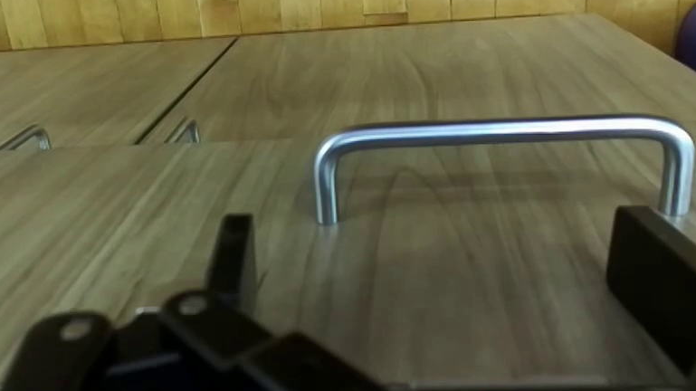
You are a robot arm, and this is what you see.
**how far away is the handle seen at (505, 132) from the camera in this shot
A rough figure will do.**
8 inches

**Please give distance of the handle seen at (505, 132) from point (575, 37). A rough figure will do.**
23 inches

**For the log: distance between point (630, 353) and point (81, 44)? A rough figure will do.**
37 inches

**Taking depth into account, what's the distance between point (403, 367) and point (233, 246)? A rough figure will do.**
2 inches

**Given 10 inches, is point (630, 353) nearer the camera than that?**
Yes

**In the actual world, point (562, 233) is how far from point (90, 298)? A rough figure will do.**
5 inches

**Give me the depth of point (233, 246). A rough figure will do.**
6 inches

